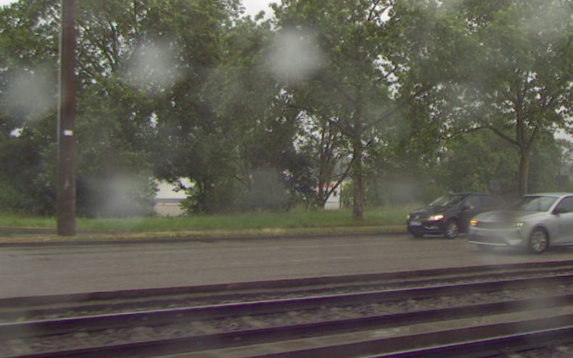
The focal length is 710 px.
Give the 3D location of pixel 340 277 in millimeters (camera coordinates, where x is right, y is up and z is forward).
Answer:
(821, -1453, 10883)

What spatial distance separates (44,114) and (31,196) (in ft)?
13.0

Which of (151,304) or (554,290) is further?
(554,290)

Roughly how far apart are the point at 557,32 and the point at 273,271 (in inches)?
834

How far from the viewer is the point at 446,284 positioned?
10.9 metres

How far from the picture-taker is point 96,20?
126 feet

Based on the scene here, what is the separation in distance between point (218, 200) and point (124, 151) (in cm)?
1603

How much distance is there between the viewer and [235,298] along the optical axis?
9.62 metres

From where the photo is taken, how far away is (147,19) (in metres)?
37.2

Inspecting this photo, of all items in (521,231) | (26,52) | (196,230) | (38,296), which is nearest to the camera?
(38,296)

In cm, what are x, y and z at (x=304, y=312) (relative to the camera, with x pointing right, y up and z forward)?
(24, -166, 920)

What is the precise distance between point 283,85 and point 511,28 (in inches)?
362

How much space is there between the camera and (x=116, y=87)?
108 feet

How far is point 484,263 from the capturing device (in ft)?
41.3

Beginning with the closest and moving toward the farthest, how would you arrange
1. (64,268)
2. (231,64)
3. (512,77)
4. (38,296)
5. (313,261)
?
(38,296) < (64,268) < (313,261) < (231,64) < (512,77)

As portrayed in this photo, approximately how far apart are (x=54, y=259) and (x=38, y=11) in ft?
103

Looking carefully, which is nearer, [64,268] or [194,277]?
[194,277]

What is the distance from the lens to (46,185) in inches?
1451

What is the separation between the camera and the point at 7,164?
36811mm

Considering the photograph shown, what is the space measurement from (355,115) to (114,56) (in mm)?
14158

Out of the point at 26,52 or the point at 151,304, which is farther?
the point at 26,52

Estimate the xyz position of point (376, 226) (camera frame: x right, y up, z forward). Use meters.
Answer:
(3.11, -1.57, 24.51)

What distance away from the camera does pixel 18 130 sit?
3613 cm
